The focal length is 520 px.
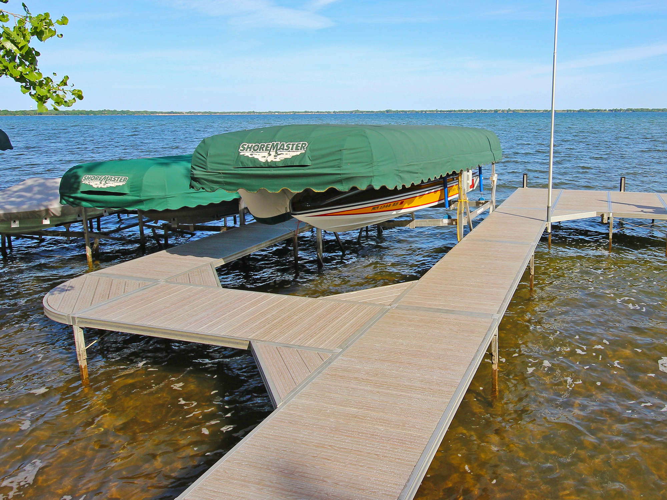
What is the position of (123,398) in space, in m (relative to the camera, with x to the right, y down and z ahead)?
(-2.68, 1.90, 6.58)

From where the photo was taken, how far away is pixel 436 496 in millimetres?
4844

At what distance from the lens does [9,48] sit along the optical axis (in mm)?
4559

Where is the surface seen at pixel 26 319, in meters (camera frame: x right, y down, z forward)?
(-5.55, 1.26, 9.32)

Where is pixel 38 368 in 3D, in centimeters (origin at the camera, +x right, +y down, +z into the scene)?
(-427, 172, 748)

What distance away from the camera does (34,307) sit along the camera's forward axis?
32.6 ft

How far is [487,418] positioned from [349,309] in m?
2.15

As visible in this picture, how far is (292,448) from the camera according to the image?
154 inches

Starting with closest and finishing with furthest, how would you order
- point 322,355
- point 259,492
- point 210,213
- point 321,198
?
point 259,492
point 322,355
point 321,198
point 210,213

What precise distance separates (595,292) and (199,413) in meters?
8.08

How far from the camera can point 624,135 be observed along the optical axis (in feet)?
208

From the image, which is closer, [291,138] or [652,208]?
[291,138]

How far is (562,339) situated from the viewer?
26.9 ft

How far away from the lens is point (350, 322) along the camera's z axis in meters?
6.38

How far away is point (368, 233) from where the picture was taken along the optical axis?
16.3 meters

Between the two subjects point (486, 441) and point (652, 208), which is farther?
point (652, 208)

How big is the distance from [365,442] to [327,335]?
2.14m

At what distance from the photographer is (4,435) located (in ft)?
19.3

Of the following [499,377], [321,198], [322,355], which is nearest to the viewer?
[322,355]

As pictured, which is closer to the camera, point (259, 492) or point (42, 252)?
point (259, 492)

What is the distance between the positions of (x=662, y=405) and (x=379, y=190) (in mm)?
6053

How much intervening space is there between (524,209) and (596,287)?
12.3ft

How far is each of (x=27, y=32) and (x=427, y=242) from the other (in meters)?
12.0
